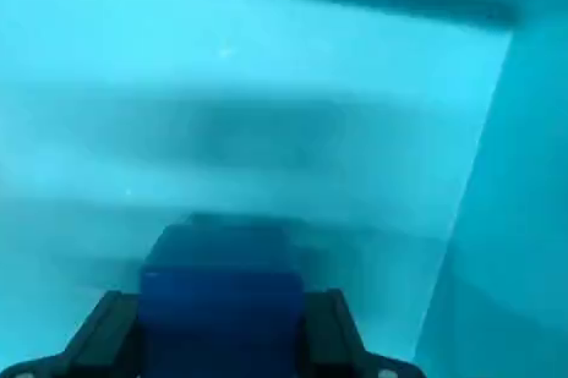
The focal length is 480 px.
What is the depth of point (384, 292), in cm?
22.7
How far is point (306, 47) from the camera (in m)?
0.195
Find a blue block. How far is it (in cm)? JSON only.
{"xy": [222, 332], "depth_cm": 12.6}
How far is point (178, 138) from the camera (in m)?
0.205
